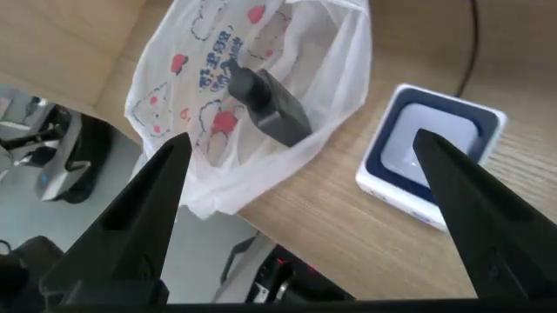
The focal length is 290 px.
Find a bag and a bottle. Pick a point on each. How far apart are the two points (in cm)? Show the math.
Bag: at (302, 39), depth ~ 40.5 cm
Bottle: at (277, 114), depth ~ 29.2 cm
Difference in the image plane ~ 12.8 cm
Depth difference = 40.5 - 29.2 = 11.3 cm
Distance = sqrt(difference in the image plane**2 + depth difference**2) = sqrt(12.8**2 + 11.3**2) = 17.1 cm
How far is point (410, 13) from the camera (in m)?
0.360
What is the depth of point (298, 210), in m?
0.359
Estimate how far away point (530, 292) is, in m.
0.063
